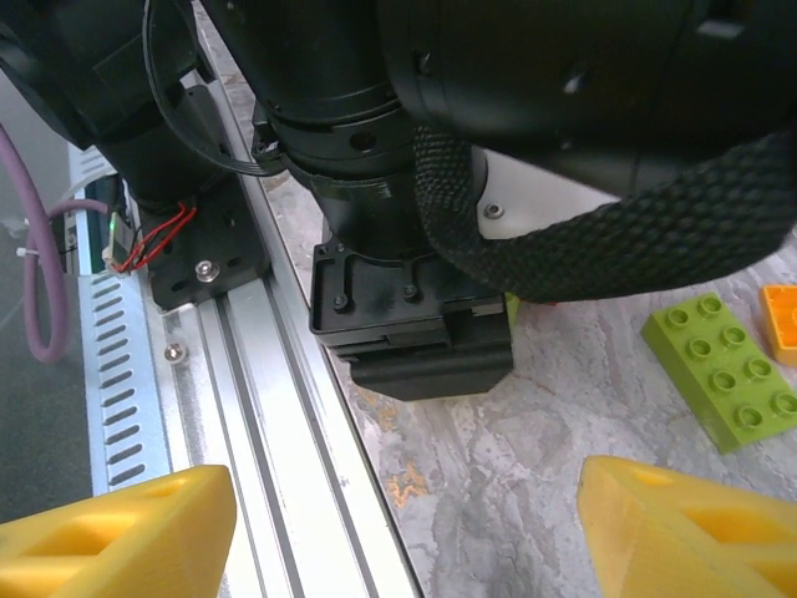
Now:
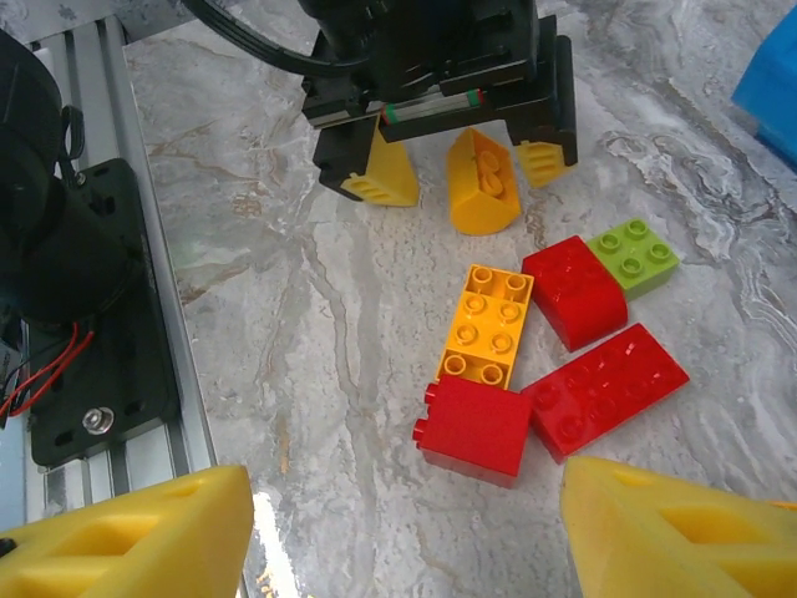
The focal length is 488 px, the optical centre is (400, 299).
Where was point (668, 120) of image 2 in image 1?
hidden
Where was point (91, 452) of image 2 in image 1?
[200, 298]
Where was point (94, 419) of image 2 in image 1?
[204, 268]
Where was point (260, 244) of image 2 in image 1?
hidden
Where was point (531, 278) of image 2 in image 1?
hidden
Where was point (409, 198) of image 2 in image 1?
hidden
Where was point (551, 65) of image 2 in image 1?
moved
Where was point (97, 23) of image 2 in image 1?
out of view
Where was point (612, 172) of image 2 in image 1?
hidden
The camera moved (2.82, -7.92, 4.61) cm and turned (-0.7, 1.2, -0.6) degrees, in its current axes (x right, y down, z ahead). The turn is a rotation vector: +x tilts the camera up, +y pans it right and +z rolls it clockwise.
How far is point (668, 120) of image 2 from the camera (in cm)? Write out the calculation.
Match in image 1: hidden, so can't triangulate
Depth ≈ 29.7 cm
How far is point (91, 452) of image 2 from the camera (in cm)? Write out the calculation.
Match in image 1: (200, 298)
Lens distortion: small
With the camera's turn undone = (200, 298) rotated by (0.7, -1.2, 0.6) degrees = (188, 290)
Shift in y = 290 − 452 = -162 px
Pixels from centre = 290 − 299 = -9 px
Depth = (focal length × move down − pixels from centre × move ahead) ÷ shift = (488 × (-7.92) − (-9) × 4.61) ÷ (-162) = (-3864.96 − (-41.49)) ÷ (-162) = -3823.47 ÷ (-162) = 23.6 cm
